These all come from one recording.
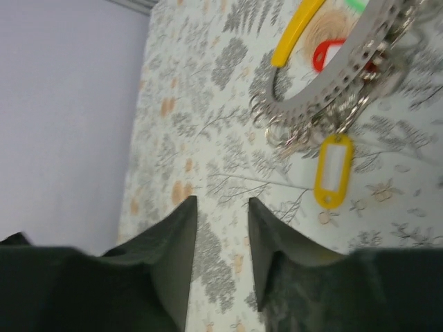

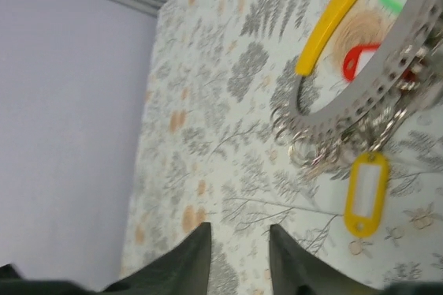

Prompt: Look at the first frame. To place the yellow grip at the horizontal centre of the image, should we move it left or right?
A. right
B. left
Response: B

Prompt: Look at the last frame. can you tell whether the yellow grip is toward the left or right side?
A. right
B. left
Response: A

